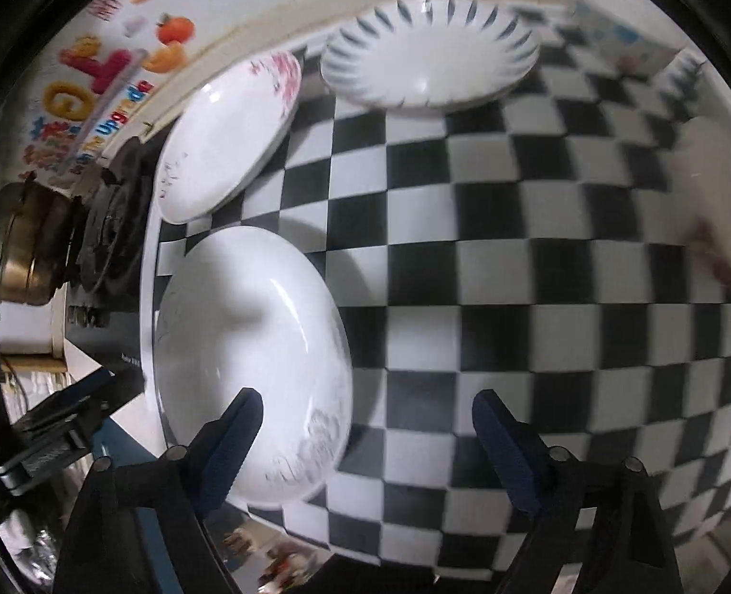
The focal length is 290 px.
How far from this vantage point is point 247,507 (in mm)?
214

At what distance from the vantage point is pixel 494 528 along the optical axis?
0.14 meters

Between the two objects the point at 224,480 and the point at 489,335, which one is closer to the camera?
the point at 224,480

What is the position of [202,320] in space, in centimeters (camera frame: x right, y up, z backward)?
(-14.8, -2.0, -23.8)

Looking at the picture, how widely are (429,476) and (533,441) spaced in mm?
119

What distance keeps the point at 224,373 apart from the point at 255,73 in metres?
0.33

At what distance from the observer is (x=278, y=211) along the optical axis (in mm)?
224

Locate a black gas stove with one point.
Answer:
[111, 226]

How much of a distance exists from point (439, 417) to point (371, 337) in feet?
0.22

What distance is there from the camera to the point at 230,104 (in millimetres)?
272

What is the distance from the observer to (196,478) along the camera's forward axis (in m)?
0.06

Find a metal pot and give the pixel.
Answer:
[25, 245]

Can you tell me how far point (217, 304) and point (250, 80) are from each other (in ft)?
0.87

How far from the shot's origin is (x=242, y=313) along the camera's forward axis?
22.4 centimetres

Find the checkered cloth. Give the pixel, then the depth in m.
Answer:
(512, 274), 0.158 m

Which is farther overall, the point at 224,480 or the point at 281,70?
the point at 281,70

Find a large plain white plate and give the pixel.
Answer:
[245, 331]

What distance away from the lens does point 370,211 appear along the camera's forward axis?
0.639 feet

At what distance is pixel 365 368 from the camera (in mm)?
185

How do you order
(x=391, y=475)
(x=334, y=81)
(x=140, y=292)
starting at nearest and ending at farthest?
(x=391, y=475)
(x=334, y=81)
(x=140, y=292)

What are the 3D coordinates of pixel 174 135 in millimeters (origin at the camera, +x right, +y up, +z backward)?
(-245, 211, -278)
